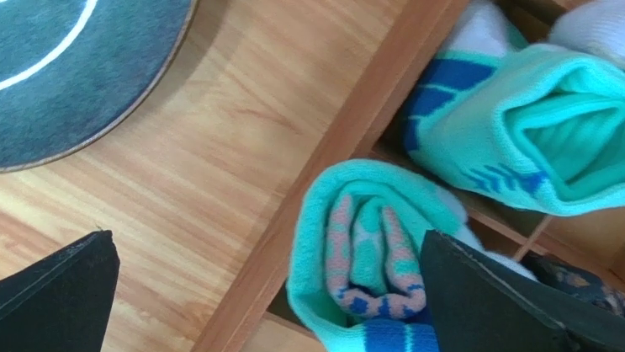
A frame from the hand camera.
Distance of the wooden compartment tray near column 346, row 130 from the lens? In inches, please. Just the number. 9.1
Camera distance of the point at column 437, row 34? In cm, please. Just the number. 19.8
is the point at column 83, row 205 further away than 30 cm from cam no
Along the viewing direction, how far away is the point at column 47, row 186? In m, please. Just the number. 0.254
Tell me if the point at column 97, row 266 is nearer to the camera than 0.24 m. yes
